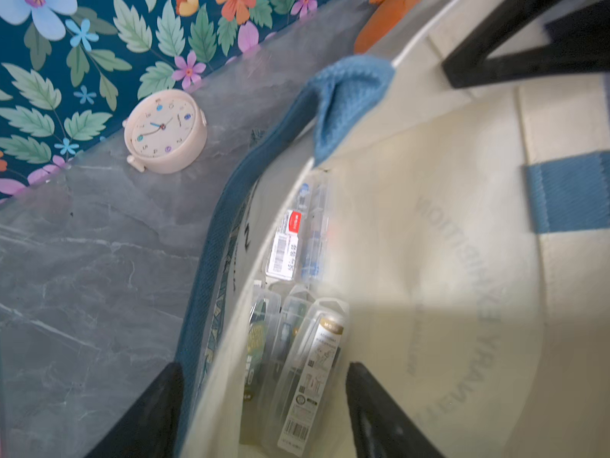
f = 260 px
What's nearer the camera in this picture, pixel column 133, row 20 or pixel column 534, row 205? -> Pixel column 534, row 205 is in front.
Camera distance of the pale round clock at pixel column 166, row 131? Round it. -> The depth is 0.37 metres.
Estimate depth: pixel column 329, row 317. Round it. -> About 0.28 metres from the camera.
